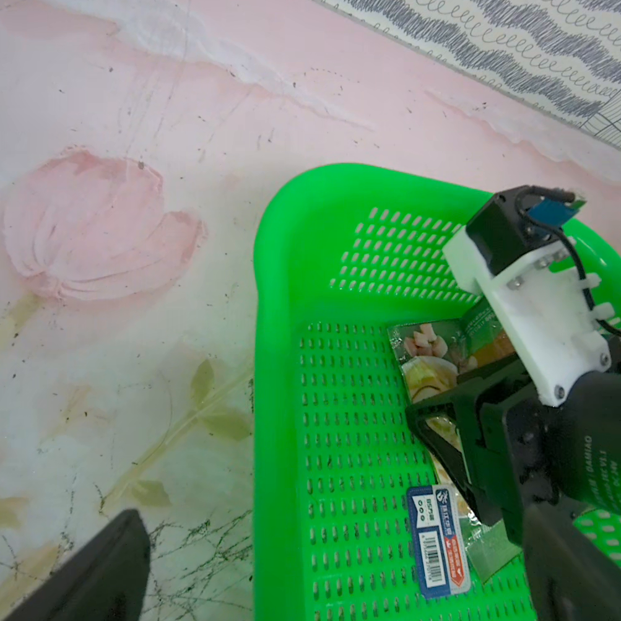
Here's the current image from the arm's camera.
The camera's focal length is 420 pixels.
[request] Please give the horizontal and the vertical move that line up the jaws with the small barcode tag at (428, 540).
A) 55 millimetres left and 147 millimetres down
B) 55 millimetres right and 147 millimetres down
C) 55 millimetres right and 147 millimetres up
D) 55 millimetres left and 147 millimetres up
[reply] B
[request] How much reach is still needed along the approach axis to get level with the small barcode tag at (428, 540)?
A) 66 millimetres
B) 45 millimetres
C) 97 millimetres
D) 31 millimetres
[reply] C
